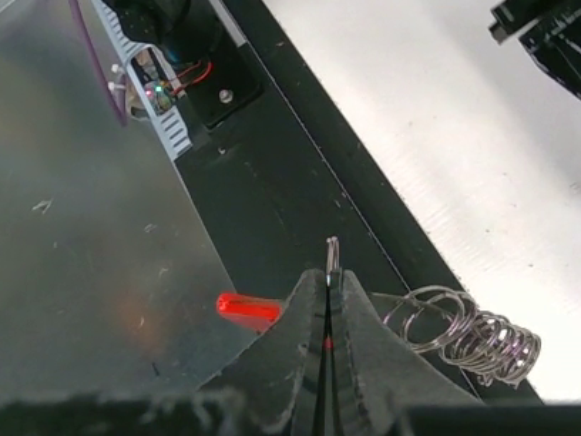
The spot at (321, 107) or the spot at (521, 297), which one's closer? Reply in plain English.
Closer: the spot at (521, 297)

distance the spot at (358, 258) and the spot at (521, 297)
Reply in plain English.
133 mm or so.

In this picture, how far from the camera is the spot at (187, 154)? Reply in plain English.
That's 609 mm.

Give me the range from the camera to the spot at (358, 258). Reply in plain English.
Depth: 509 mm.

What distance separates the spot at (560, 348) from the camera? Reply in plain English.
About 431 mm.

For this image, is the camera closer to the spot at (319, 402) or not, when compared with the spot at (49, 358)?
Yes.

